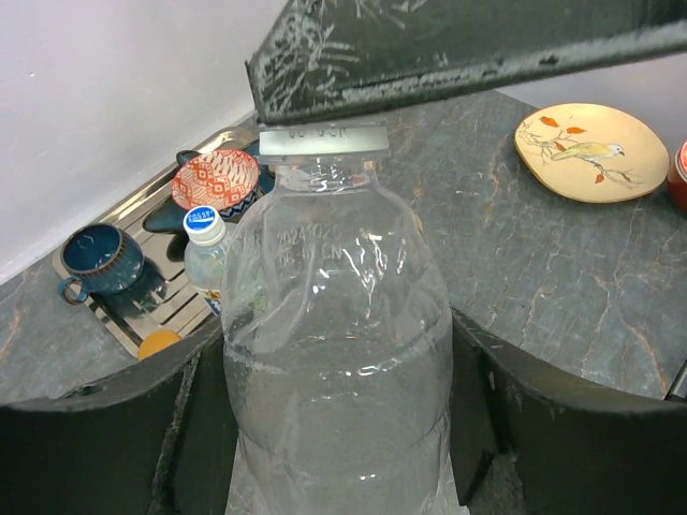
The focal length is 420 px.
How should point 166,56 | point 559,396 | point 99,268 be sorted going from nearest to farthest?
point 559,396 < point 99,268 < point 166,56

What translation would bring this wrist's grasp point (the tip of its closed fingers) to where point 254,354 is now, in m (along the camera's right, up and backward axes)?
(-0.019, -0.002, 0.058)

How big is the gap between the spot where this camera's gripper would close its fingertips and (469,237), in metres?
0.435

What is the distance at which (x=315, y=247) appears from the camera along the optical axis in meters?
0.089

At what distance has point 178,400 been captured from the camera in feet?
0.269

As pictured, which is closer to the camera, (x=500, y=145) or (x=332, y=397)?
(x=332, y=397)

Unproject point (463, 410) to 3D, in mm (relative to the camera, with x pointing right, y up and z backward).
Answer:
(30, -40, -110)

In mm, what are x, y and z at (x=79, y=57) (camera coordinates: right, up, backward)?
(-343, 256, -528)

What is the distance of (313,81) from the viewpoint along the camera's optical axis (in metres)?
0.076

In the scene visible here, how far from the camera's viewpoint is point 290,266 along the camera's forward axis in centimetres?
9.0

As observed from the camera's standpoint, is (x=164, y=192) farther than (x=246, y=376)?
Yes

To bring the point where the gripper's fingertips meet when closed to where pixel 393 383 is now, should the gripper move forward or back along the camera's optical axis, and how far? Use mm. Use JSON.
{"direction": "back", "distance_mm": 60}

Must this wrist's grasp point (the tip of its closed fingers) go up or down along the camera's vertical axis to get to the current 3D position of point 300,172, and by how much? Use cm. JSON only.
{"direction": "up", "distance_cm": 3.8}

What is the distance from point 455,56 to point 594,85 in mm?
731

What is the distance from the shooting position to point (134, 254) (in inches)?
21.16

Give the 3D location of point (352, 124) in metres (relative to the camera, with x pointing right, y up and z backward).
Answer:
(0.001, 0.028, -0.089)

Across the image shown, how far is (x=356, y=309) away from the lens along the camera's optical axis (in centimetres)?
8.7

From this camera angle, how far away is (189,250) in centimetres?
36.3

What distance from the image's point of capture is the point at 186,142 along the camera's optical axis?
0.702 m

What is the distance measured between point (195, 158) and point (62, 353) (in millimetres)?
300

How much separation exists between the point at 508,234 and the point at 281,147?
51.3 centimetres

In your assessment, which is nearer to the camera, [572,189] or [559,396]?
[559,396]

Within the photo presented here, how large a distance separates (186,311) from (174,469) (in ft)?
1.564

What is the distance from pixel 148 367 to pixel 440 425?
72 millimetres

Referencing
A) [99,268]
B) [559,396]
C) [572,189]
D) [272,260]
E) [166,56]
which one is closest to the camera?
[559,396]

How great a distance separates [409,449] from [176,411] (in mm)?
52

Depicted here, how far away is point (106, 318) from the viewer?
0.519m
